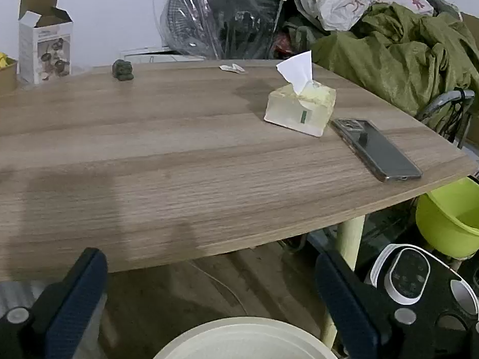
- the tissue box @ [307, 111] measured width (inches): 3.8
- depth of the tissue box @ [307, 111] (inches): 16.8
